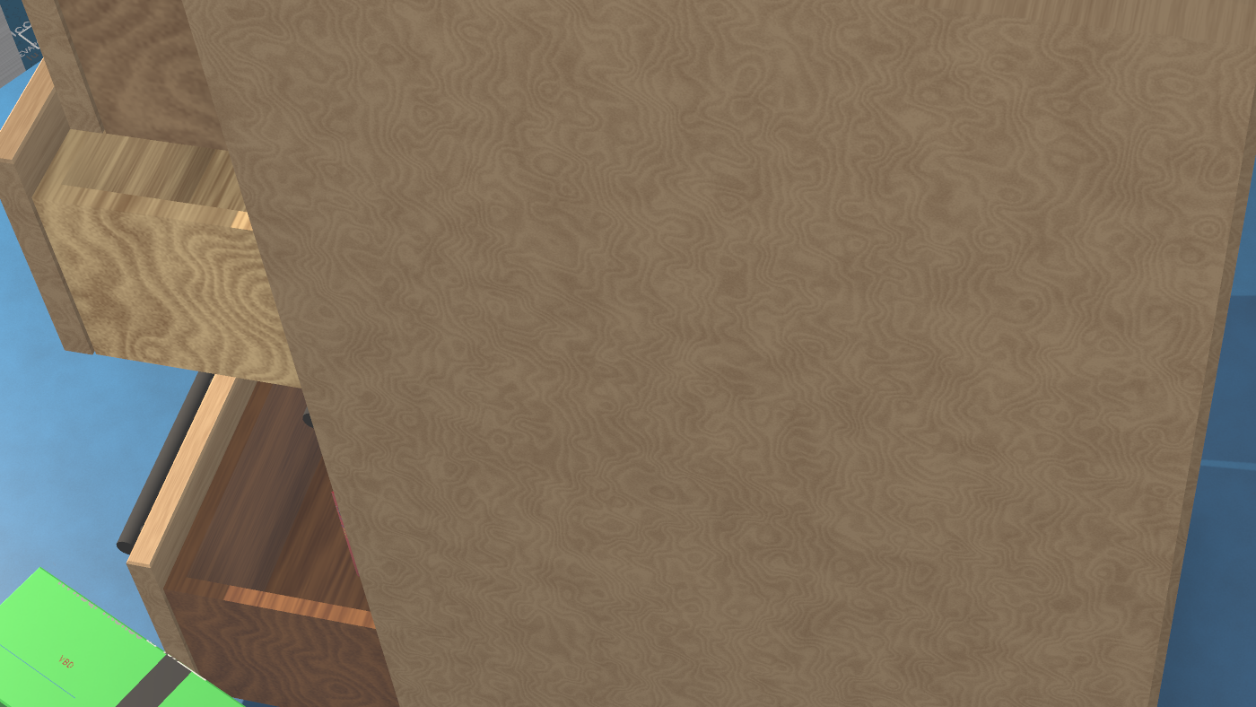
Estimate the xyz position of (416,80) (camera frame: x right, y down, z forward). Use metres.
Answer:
(-0.063, -0.081, 0.698)

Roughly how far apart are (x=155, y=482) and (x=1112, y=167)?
606mm

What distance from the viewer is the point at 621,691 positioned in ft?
3.128

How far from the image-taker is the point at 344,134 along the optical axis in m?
0.726

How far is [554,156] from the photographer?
708mm

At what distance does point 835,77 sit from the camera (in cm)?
65.2

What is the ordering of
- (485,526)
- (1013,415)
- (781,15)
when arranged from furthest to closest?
1. (485,526)
2. (1013,415)
3. (781,15)

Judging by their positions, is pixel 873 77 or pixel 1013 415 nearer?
pixel 873 77

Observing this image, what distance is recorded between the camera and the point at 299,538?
1.169 meters

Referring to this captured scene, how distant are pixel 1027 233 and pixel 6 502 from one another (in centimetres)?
70.8

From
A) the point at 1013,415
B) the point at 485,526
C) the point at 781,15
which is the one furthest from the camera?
the point at 485,526

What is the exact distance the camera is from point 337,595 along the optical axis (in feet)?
3.758

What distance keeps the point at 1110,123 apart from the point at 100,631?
1.573 feet

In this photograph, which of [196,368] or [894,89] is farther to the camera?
[196,368]

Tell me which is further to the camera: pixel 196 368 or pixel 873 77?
pixel 196 368

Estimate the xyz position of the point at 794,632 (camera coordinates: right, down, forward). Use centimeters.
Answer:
(6.3, 10.5, 88.4)

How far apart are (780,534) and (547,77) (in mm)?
224

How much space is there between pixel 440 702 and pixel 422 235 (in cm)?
31.0

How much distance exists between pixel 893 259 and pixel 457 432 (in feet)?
0.662

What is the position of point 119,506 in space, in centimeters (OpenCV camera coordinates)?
(-26.3, 7.9, 121.7)

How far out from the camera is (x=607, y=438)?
0.817m

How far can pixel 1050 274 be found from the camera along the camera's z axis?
691mm

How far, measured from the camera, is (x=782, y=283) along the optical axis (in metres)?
0.726
